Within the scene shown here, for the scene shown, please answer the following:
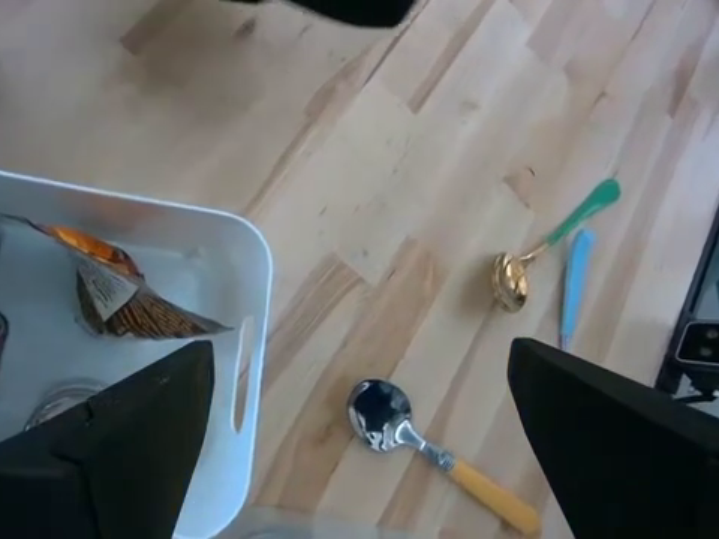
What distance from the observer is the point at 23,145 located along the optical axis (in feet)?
0.801

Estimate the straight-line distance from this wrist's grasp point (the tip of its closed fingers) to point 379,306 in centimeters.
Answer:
22.2

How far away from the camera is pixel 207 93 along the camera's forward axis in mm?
294

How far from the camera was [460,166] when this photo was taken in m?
0.378

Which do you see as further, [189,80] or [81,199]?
[189,80]

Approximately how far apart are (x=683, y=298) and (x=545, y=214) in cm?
18.2

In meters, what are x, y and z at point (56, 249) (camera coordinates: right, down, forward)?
(-0.163, -0.011, 0.247)

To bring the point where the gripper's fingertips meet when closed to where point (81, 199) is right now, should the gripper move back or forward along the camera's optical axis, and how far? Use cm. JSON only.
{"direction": "forward", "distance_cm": 8.5}

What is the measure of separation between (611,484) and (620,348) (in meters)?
0.403

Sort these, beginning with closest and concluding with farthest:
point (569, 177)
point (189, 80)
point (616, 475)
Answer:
point (616, 475) < point (189, 80) < point (569, 177)

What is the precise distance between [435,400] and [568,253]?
17.6cm

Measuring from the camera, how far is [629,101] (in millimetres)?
483

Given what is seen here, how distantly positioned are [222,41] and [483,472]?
34.4 cm

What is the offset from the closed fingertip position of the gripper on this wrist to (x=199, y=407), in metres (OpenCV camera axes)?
(-0.032, 0.007, -0.016)

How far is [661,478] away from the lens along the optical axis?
6.9 cm

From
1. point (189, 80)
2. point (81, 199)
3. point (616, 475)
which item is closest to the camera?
point (616, 475)

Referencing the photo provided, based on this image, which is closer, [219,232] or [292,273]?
[219,232]

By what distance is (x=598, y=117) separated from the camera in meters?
0.459

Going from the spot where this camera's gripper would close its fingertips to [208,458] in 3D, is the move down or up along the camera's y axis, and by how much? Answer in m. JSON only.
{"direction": "down", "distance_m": 0.079}

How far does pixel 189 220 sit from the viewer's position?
0.218m

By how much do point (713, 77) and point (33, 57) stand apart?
0.641 m

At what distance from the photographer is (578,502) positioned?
0.086 meters

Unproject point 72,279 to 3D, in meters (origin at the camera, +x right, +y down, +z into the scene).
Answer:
(-0.155, 0.005, 0.249)

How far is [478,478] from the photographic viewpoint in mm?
342

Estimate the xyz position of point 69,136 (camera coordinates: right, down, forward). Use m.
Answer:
(-0.161, -0.074, 0.256)

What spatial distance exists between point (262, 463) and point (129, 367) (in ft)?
0.315

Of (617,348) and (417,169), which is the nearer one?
(417,169)
